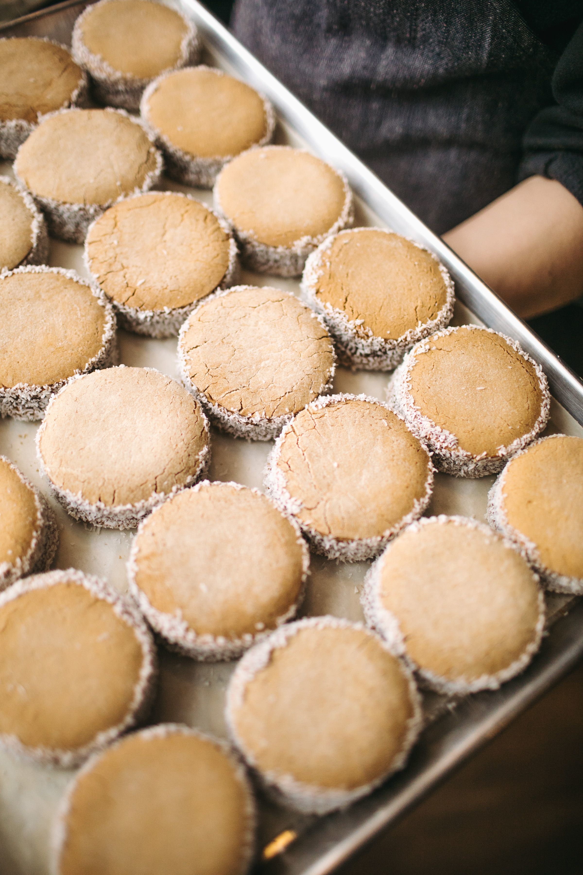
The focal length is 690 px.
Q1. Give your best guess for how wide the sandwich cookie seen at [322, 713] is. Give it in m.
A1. 0.065 meters

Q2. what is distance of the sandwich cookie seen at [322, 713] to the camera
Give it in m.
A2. 0.241 meters

